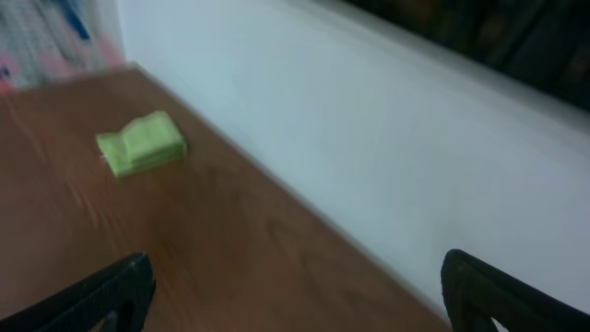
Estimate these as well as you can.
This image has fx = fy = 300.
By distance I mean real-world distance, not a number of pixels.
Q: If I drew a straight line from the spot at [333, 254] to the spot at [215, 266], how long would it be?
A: I get 9.2 in.
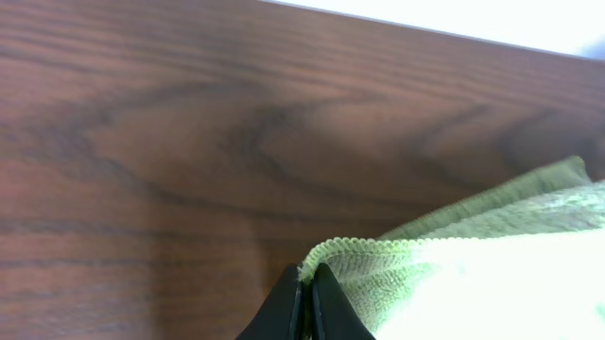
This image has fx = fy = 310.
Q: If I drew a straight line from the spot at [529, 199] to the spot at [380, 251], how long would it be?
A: I get 6.2 in.
